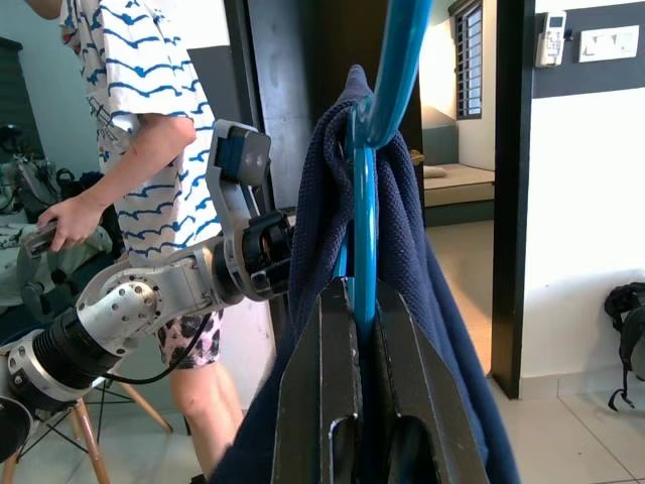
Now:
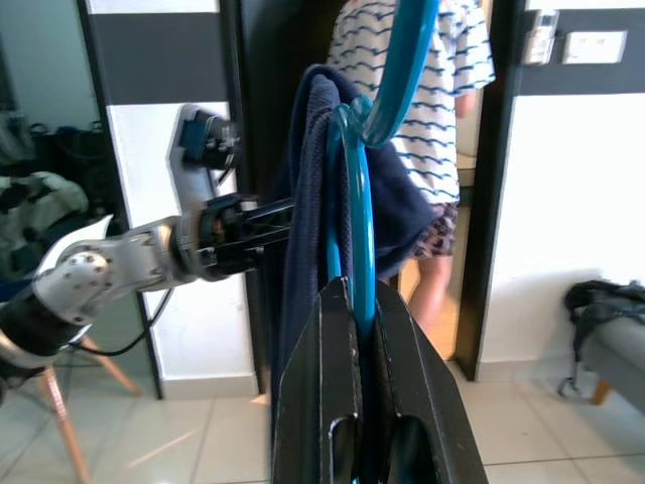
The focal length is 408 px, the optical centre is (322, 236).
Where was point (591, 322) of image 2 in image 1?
[636, 327]
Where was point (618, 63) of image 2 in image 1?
[634, 57]
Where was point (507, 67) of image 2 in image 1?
[521, 70]
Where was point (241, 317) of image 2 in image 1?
[268, 344]
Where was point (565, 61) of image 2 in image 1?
[581, 59]
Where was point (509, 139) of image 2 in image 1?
[529, 143]
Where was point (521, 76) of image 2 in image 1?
[535, 79]
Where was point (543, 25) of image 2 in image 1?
[553, 26]
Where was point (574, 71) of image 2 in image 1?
[590, 69]
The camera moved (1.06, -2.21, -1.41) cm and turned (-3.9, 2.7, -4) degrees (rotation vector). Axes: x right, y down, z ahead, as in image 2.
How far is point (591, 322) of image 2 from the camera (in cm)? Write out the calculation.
Same point in image 1: (636, 327)
Lens distortion: small
Without the rotation = (636, 327) rotated by (3.9, -2.7, 4) degrees = (597, 316)
Disparity in x = 597 - 591 = 6 px, too small to triangulate
Depth ≈ 116.5 cm
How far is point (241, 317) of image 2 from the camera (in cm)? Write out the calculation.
Same point in image 1: (268, 344)
Lens distortion: small
Without the rotation = (268, 344) rotated by (3.9, -2.7, 4) degrees = (243, 311)
Disparity in y = 311 - 317 = -6 px, too small to triangulate
Depth ≈ 127.2 cm
